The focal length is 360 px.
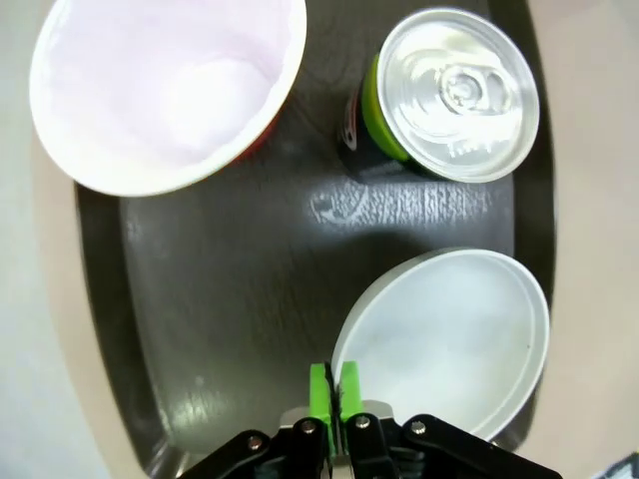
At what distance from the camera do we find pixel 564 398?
269mm

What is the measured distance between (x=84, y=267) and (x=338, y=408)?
0.578 feet

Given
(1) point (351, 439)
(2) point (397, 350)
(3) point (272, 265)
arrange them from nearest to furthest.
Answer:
(1) point (351, 439) < (2) point (397, 350) < (3) point (272, 265)

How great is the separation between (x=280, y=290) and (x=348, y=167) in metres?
0.082

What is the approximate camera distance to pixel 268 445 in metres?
0.089

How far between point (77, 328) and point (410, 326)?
0.203 meters

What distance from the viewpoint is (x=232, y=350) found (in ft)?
0.698

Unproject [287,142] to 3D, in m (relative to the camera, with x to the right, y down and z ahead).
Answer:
(-0.014, -0.060, 0.200)

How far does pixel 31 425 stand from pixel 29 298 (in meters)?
0.117

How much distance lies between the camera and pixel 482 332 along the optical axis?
0.152 meters

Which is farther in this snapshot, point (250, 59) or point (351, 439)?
point (250, 59)

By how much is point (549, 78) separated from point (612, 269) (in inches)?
7.24

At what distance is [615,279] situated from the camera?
0.841 ft

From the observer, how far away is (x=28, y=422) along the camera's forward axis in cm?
20.3

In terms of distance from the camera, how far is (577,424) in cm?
28.3

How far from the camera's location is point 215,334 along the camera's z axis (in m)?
0.210

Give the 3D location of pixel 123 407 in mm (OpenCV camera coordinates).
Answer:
(-131, 111, 211)

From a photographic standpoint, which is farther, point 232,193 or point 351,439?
point 232,193

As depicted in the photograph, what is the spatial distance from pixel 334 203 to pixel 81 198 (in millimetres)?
155

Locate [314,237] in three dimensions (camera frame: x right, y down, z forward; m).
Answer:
(0.001, -0.006, 0.209)

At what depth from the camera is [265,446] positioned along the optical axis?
8.8cm

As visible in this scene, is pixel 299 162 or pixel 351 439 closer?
pixel 351 439

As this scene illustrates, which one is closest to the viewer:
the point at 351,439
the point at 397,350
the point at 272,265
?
the point at 351,439
